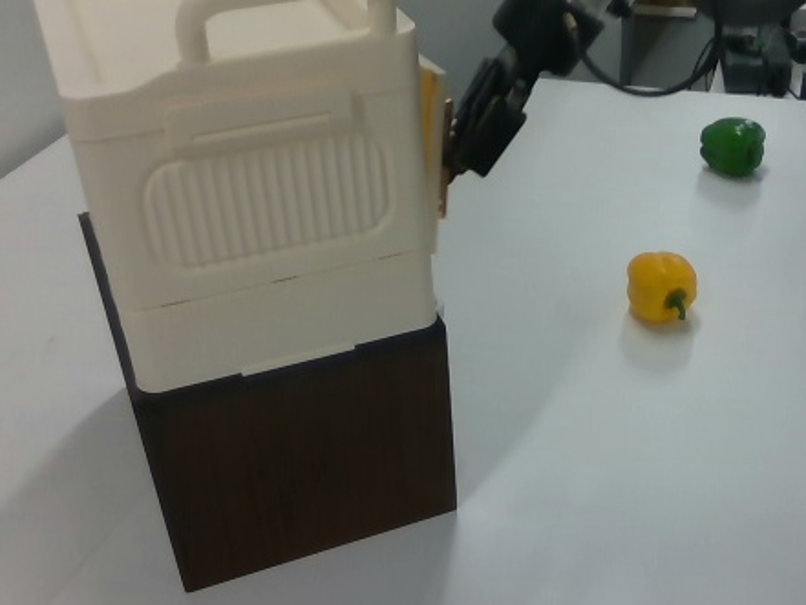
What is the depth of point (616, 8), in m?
0.83
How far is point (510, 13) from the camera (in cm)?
84.3
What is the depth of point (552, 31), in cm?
83.4
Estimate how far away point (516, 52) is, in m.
0.85
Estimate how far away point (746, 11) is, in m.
0.73
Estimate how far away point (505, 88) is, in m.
0.85
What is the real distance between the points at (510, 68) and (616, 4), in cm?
9.2
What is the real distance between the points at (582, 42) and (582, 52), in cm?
1.0
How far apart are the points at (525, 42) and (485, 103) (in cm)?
6.0
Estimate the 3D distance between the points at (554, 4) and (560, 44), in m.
0.03
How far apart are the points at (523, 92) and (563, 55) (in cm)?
4.1
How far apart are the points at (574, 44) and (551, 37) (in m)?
0.02
